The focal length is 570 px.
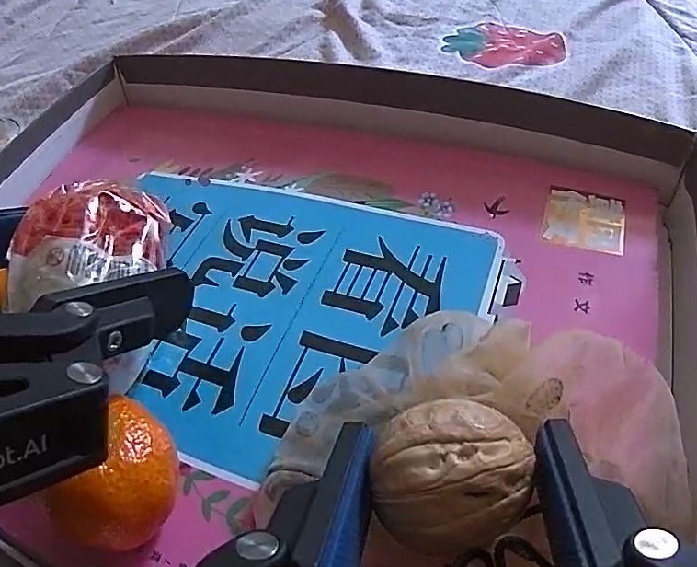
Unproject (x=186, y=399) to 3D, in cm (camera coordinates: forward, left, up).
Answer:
(16.7, 5.1, -3.5)

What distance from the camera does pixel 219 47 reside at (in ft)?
1.078

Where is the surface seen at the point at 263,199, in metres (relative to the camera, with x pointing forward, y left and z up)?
(0.226, 0.035, 0.034)

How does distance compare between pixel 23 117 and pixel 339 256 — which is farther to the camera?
pixel 23 117

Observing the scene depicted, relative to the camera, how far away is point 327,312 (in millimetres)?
184

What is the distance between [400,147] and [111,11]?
1.006 ft

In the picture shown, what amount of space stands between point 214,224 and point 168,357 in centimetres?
6.2

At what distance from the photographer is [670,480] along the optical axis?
0.348 feet

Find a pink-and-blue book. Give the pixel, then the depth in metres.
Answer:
[375, 238], 0.204 metres

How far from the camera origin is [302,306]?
0.187 meters

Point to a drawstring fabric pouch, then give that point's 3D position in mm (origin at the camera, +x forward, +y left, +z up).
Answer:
[559,376], at (113, -44, -20)

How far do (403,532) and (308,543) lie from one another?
0.99 inches

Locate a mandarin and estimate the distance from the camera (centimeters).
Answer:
(127, 473), 12.3 centimeters

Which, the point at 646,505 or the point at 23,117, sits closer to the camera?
the point at 646,505

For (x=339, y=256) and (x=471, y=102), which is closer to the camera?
(x=339, y=256)

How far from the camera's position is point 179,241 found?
0.703ft

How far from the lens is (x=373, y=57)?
11.84 inches

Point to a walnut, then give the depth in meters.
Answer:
[453, 478], 0.096 meters

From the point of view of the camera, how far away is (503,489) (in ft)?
0.315

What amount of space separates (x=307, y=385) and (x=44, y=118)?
201mm

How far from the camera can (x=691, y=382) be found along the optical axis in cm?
14.1
